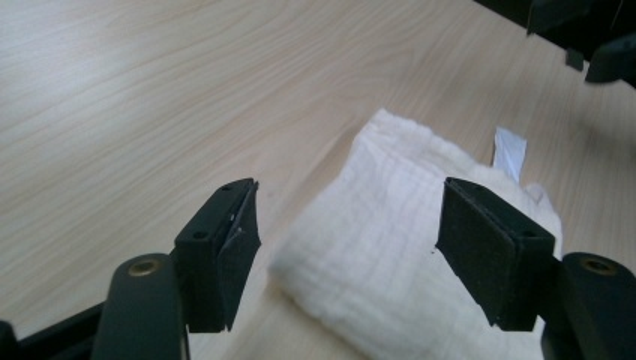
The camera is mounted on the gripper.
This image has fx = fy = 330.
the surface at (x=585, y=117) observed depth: 327 millimetres.
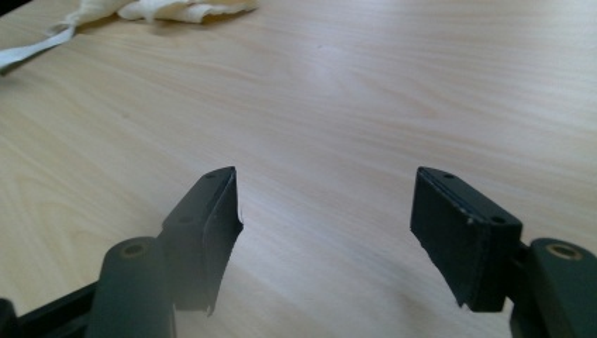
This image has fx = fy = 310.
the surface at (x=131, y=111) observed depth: 237 millimetres.
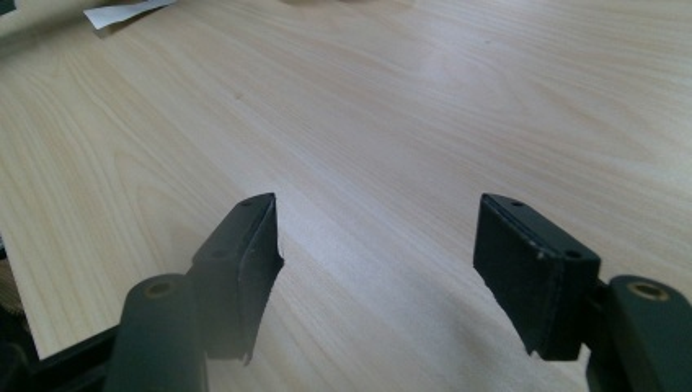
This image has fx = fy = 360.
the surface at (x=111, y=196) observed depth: 194 millimetres.
